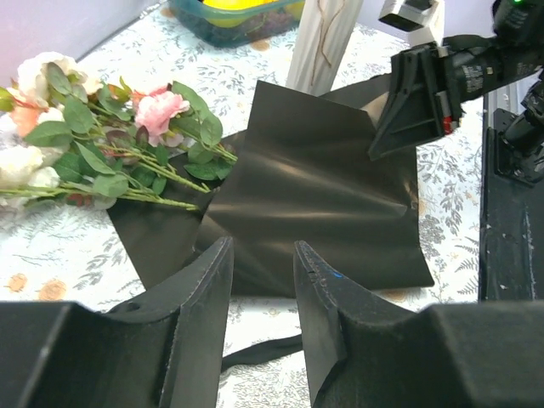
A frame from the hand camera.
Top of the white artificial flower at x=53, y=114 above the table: 2.7 inches
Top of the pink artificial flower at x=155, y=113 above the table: 3.2 inches
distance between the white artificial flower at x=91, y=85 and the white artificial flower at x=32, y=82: 3.3 inches
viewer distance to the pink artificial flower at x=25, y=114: 16.1 inches
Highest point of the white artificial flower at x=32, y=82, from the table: 4.3 inches
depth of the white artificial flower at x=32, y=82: 15.3 inches
